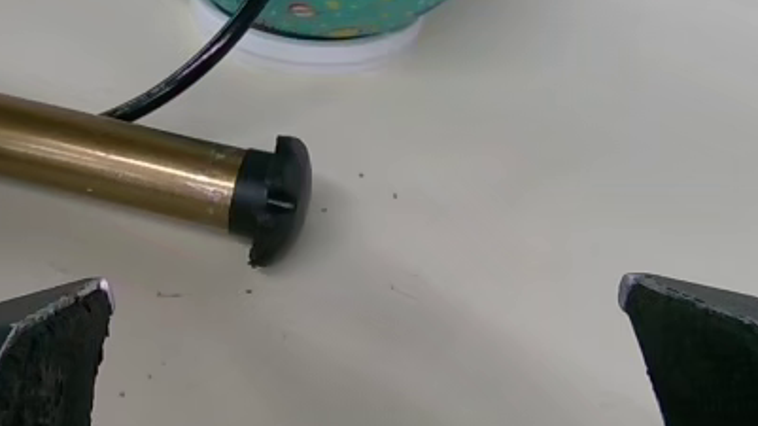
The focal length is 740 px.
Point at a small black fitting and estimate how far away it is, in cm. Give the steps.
Pixel: (269, 207)
Endpoints: (259, 265), (281, 136)
Size in pixels = sqrt((281 - 259)**2 + (265 - 136)**2) = 131 px
Real size ~ 4.4 cm
Distance = focal length * real size / size in pixels = 740 * 4.4 / 131 = 24.9 cm
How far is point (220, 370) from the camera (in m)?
0.23
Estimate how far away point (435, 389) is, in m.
0.22
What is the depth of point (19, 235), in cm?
26.3
